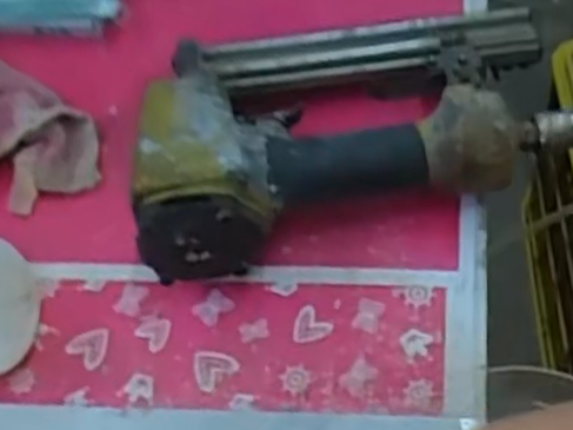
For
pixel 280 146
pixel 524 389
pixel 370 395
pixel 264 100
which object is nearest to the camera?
pixel 370 395

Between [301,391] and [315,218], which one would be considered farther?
[315,218]

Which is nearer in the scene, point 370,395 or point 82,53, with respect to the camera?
point 370,395

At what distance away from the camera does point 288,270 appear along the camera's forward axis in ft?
1.498

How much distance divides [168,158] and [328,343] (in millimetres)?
118

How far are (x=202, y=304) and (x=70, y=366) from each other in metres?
0.073

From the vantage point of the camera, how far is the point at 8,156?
0.531 m

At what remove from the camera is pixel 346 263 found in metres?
0.456

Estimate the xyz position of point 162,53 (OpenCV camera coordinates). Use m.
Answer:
(-0.073, -0.095, 0.549)

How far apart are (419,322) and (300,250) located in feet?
0.251

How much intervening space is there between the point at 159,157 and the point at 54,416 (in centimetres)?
13.2

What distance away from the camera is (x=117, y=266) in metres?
0.474

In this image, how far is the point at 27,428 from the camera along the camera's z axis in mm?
407

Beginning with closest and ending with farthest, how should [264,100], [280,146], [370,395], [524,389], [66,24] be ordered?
[370,395]
[280,146]
[264,100]
[66,24]
[524,389]

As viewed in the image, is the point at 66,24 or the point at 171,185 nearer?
the point at 171,185

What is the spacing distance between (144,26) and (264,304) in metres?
0.220

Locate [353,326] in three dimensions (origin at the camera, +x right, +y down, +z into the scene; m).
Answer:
(0.034, 0.056, 0.434)

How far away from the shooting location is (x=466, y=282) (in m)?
0.440

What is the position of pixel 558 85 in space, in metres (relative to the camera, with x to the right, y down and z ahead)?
(0.347, -0.165, 1.105)

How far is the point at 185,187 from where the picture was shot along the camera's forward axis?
1.371 ft

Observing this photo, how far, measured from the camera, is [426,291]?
0.442 meters

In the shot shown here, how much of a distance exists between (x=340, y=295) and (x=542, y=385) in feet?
1.243

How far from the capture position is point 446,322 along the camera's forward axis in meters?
0.425
